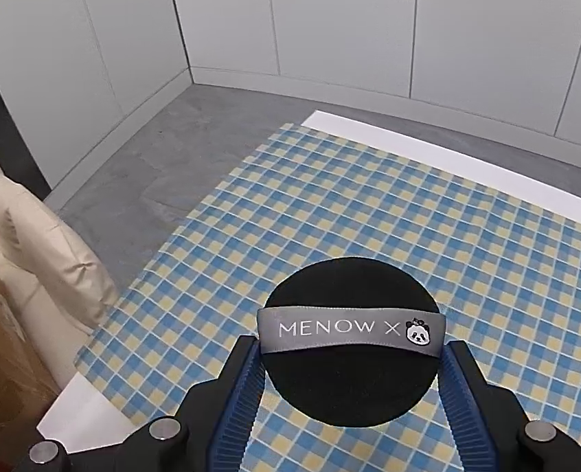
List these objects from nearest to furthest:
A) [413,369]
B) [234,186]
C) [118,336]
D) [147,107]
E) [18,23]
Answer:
[413,369] → [118,336] → [234,186] → [18,23] → [147,107]

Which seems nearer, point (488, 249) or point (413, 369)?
point (413, 369)

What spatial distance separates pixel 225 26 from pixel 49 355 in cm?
127.4

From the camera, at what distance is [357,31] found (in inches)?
45.45

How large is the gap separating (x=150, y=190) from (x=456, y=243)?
1.032 meters

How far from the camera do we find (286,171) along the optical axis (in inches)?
20.38

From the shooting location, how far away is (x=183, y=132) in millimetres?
1411

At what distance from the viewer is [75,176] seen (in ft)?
4.166

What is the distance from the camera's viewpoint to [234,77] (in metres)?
1.524

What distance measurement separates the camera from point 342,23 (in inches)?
45.52

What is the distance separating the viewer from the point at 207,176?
1243 mm

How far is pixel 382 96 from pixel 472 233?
3.211ft

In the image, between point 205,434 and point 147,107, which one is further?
point 147,107

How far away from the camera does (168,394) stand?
0.349 metres

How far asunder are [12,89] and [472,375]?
127.6 cm

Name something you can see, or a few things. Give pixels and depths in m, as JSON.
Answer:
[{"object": "round black puff", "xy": [351, 363], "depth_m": 0.109}]

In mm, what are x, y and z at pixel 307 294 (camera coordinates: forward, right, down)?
(120, 5, 17)

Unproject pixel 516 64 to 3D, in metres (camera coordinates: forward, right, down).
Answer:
(0.976, 0.607, -0.479)
